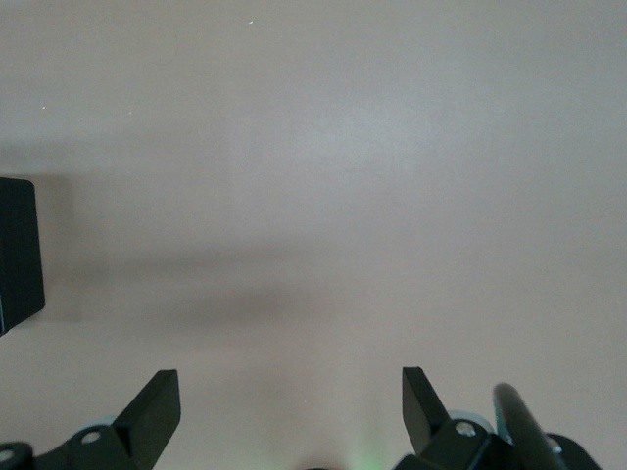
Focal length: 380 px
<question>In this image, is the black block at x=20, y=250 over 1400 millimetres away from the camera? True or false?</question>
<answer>False.</answer>
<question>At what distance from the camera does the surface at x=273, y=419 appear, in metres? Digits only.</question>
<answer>0.686</answer>
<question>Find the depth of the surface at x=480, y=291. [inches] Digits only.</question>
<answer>25.6</answer>
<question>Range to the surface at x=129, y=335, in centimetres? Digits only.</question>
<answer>66.3</answer>
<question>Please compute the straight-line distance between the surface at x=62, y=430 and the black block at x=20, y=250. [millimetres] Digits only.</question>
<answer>355</answer>
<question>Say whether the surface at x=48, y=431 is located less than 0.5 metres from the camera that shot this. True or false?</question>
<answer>False.</answer>
